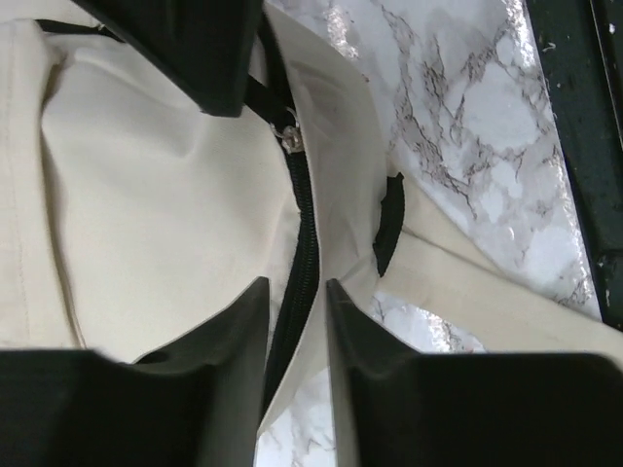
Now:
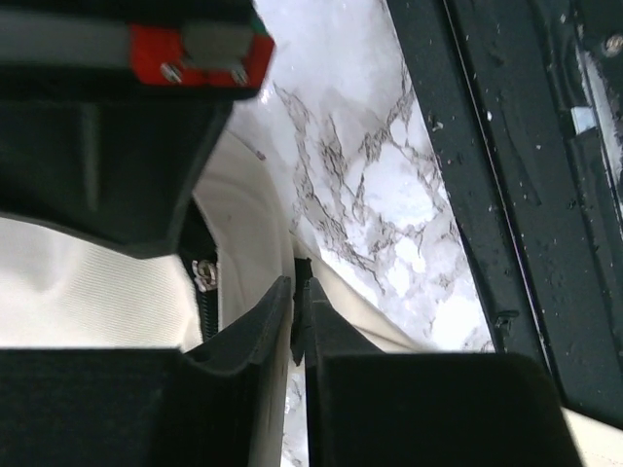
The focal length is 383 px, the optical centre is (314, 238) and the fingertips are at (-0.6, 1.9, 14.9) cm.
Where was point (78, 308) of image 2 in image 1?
[207, 175]
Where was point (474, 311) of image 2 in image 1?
[573, 243]
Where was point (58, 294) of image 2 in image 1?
[193, 160]
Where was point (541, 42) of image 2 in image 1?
out of view
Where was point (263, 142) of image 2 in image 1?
[367, 65]
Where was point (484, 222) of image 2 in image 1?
[594, 151]
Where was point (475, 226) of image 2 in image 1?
[583, 155]
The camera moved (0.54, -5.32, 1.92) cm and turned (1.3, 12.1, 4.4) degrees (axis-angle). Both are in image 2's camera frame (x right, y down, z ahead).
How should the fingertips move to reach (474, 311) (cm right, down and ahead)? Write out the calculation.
Same point in image 1: (573, 243)
Lens distortion: small
Corrected for the turn = (573, 243) rotated by (-1.3, -12.1, -4.4) degrees = (469, 236)
Disparity in y = 236 - 311 = -75 px
Pixels from centre = 236 - 238 = -2 px
Depth = (focal length * move down - pixels from centre * move ahead) / disparity = (383 * (-5.32) - (-2) * 1.92) / (-75) = (-2037.56 - (-3.84)) / (-75) = -2033.72 / (-75) = 27.1 cm
Right of the camera ≈ 11.5 cm
Down from the camera ≈ 5.3 cm
Offset = (right, down, depth) - fingertips = (11.5, 5.3, 27.1) - (-0.6, 1.9, 14.9) = (12.1, 3.4, 12.2) cm
If I closed now, would that point be between the fingertips? no
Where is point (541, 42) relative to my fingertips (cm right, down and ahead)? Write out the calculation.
Same point in image 1: out of view, so can't triangulate
Depth by eye ≈ 22.6 cm
Right of the camera ≈ 13.7 cm
Down from the camera ≈ -11.8 cm
Offset = (right, down, depth) - fingertips = (13.7, -11.8, 22.6) - (-0.6, 1.9, 14.9) = (14.3, -13.7, 7.7) cm
If I closed now, would that point be between the fingertips? no
